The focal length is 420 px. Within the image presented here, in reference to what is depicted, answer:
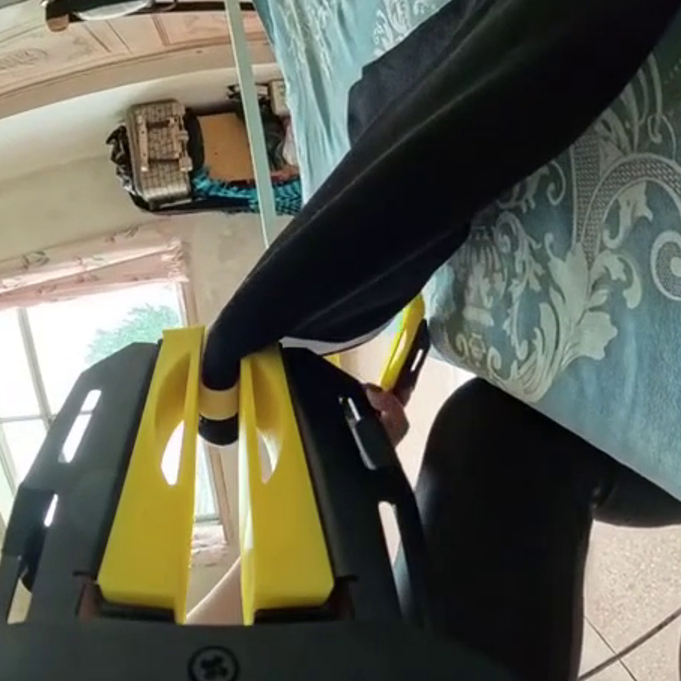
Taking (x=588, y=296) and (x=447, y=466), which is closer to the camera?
(x=588, y=296)

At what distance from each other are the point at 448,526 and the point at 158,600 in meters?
0.273

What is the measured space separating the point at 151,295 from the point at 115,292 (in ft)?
0.830

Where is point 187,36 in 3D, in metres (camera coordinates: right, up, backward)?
(-0.487, 1.130, -1.255)

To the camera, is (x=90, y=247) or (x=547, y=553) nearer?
(x=547, y=553)

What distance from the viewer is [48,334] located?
2527 mm

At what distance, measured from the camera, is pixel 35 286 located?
2.299 meters

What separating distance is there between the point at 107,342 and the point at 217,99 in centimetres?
181.8

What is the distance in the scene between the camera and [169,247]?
2.410m

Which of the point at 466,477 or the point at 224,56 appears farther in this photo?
the point at 224,56

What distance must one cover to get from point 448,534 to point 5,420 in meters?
3.643

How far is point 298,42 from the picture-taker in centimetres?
60.1

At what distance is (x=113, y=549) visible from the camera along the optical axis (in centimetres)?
5.7

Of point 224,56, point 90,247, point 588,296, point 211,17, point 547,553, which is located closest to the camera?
point 588,296

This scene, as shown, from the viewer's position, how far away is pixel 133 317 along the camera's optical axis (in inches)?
103.65

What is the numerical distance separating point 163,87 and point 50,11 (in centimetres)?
93.8

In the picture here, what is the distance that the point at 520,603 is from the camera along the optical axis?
0.809 ft

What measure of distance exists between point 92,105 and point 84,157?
0.820 meters

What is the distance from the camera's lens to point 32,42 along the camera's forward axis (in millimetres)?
867

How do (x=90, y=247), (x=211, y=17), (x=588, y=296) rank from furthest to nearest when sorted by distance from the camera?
1. (x=90, y=247)
2. (x=211, y=17)
3. (x=588, y=296)

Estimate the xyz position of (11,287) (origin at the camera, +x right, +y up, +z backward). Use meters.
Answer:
(-2.197, 0.379, -2.255)

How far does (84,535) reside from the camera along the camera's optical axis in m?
0.056

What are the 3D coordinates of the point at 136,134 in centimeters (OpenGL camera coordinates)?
(-87.9, 96.0, -163.7)
